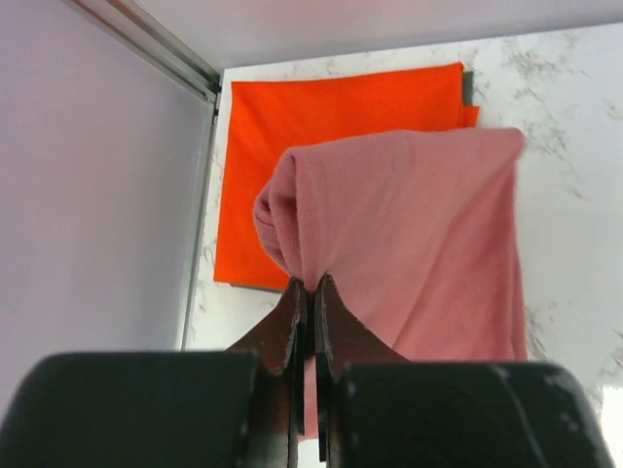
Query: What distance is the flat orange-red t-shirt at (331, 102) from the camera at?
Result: 359 millimetres.
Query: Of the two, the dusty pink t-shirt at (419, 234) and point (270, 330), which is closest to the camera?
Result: Point (270, 330).
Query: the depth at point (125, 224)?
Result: 395 millimetres.
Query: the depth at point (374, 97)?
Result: 343 millimetres.
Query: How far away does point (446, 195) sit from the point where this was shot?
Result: 242 millimetres.
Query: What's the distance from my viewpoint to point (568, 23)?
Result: 322 millimetres.
